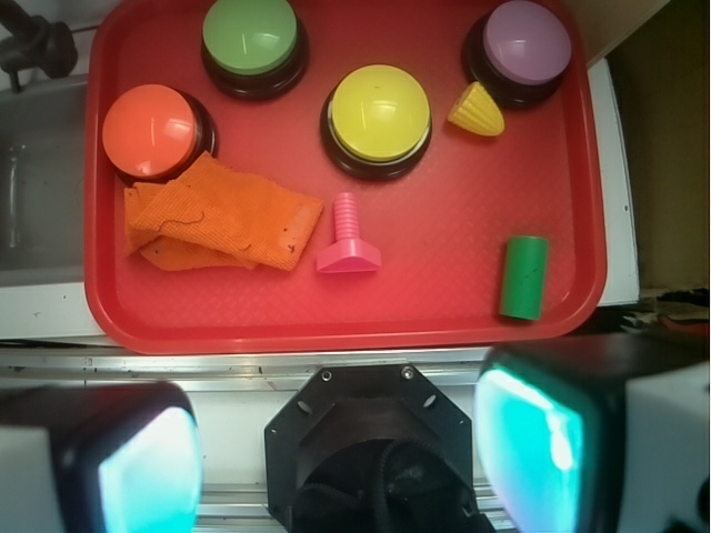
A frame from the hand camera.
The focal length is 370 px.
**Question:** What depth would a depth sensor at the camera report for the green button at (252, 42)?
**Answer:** roughly 11.0 in

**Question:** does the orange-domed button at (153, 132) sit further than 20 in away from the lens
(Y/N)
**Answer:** N

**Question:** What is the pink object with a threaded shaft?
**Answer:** A toy bolt

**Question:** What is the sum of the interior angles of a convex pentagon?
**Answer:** 540 degrees

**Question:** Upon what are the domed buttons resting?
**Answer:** A red tray

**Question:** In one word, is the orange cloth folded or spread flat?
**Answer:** Folded

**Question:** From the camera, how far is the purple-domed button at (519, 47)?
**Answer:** roughly 10.9 in

